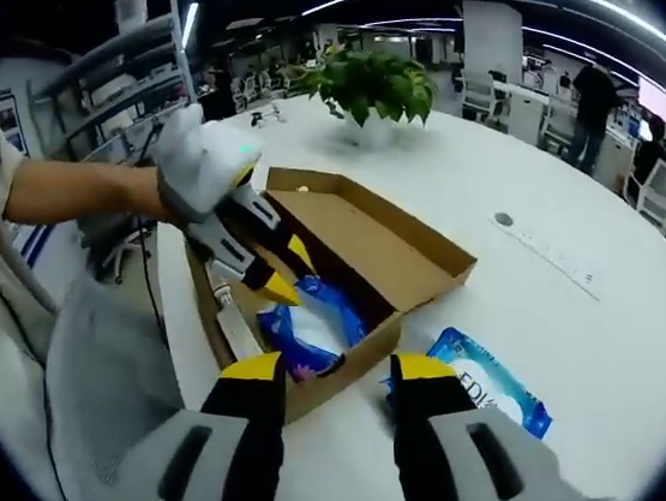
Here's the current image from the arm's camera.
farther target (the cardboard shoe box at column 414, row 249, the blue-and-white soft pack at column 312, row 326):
cardboard shoe box
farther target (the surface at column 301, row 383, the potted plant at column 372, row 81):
potted plant at column 372, row 81
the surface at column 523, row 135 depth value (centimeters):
202.6
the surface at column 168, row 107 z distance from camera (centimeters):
165.6
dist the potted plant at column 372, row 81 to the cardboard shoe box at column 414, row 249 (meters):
0.452
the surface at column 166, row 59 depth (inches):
83.0
